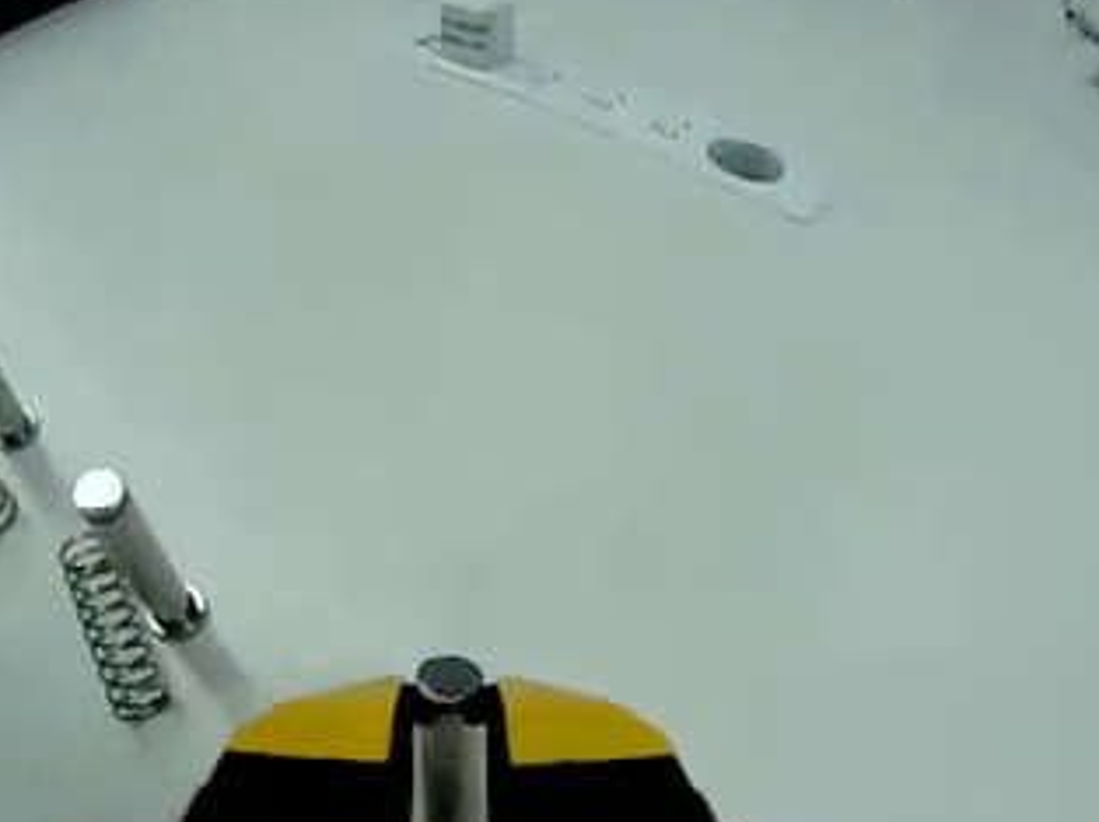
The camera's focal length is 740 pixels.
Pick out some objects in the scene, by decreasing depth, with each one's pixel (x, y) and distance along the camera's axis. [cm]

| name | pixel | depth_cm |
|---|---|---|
| white power strip | [789, 183] | 32.9 |
| metal spring | [113, 620] | 17.0 |

